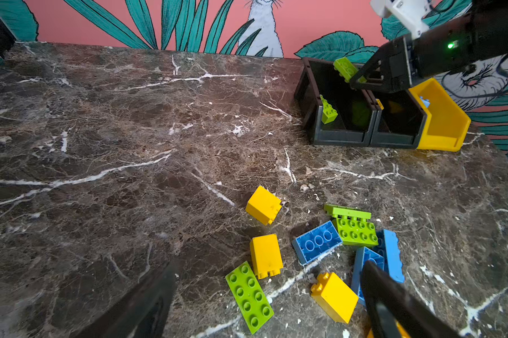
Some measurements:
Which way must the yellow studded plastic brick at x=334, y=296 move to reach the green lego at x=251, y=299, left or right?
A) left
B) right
A
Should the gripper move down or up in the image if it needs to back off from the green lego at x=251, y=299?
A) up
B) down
A
